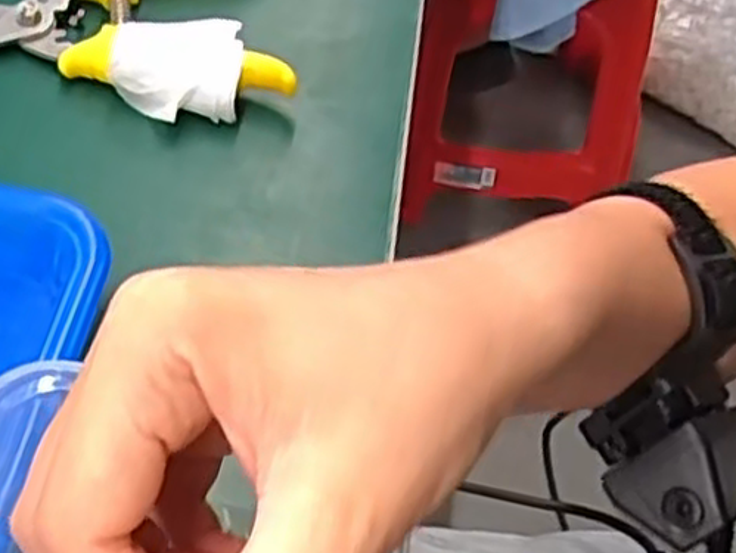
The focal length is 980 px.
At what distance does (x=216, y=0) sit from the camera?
0.447 m

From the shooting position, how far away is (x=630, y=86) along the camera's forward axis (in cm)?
117.7

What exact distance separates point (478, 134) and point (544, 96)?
110 mm

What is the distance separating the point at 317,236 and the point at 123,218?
74mm

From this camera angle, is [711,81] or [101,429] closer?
[101,429]

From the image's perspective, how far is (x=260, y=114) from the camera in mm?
410

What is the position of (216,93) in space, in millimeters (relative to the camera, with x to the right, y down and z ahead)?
(-61, -73, 387)

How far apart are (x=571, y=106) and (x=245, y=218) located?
116.4cm

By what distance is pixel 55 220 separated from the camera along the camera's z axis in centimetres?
33.3

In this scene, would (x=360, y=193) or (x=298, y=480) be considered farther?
(x=360, y=193)

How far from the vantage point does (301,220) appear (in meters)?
0.373

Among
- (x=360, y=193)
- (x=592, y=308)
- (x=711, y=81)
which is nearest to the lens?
(x=592, y=308)

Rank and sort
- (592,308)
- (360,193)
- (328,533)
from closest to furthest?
(328,533), (592,308), (360,193)

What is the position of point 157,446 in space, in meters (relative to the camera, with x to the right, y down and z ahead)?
(-0.039, 0.031, 0.184)

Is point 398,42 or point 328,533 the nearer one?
point 328,533

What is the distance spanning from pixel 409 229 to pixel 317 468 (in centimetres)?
110.3

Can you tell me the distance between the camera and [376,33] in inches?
17.46

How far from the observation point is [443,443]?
0.190 m

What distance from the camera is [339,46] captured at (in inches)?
17.27

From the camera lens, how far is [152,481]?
18.4 cm

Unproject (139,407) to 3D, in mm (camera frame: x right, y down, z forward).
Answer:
(-42, 24, 182)

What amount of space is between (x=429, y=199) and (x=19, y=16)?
0.864 meters

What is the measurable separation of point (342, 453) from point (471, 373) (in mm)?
32
